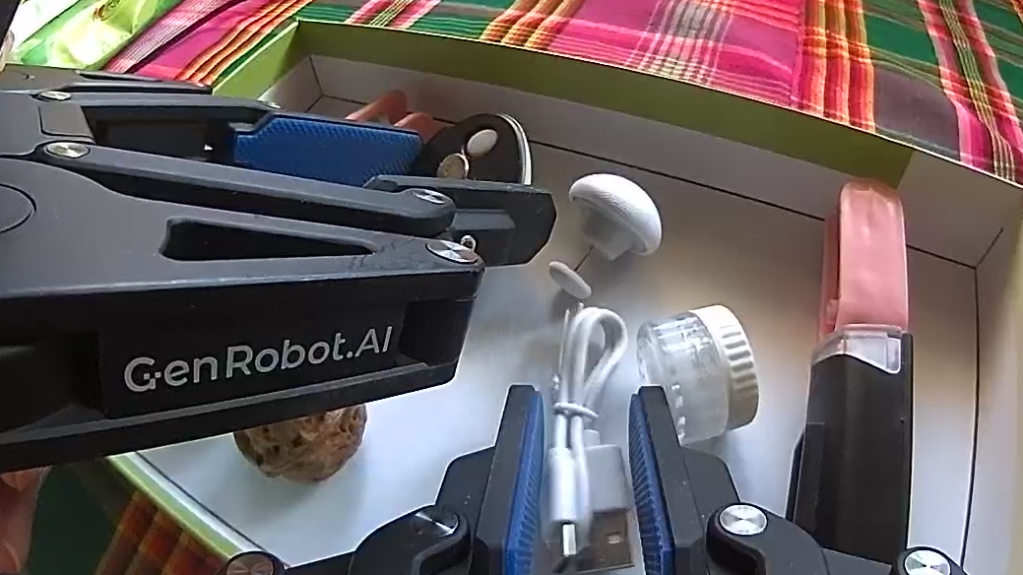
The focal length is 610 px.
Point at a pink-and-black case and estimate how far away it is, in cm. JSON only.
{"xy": [861, 322], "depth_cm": 12.3}
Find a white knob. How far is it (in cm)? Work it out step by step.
Location: (614, 214)
Edge pixels: (602, 174), (631, 254)
Size in the image = √((631 - 602)² + (254 - 174)²) = 85 px
Actual size ≈ 2.1 cm
Distance from the camera = focal length · actual size / size in the image = 610 · 2.1 / 85 = 15.1 cm
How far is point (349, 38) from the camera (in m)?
0.19
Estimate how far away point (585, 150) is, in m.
0.18
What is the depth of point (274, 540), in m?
0.11
